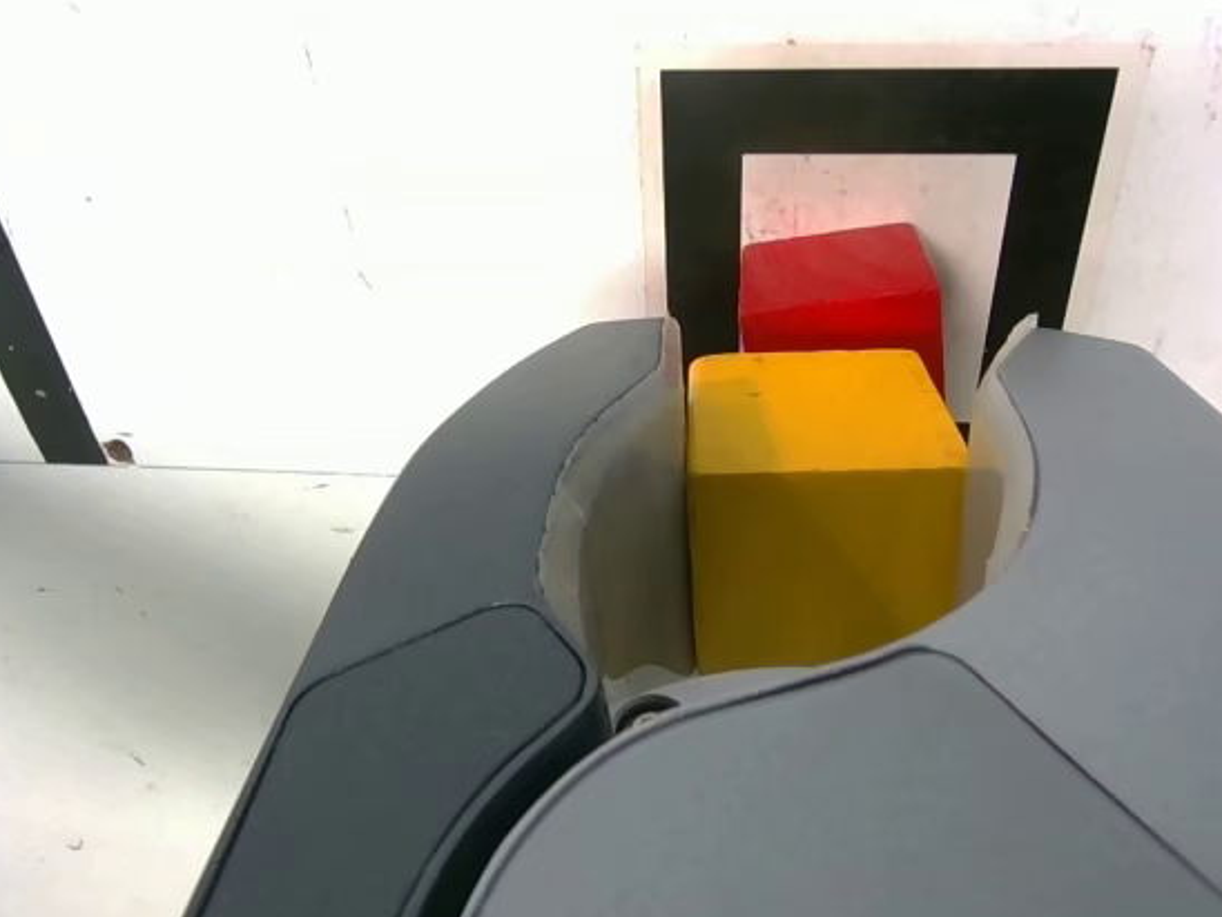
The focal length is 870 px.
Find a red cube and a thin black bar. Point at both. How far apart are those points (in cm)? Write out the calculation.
Red cube: pixel (841, 286), depth ≈ 17.8 cm
Thin black bar: pixel (18, 329), depth ≈ 23.6 cm
Difference in the image plane ≈ 21.4 cm
Depth difference = 23.6 - 17.8 = 5.8 cm
Straight-line distance = √(difference in the image plane² + depth difference²) = √(21.4² + 5.8²) = 22.2 cm
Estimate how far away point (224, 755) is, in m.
0.325
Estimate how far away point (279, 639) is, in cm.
29.0
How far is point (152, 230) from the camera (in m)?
0.218
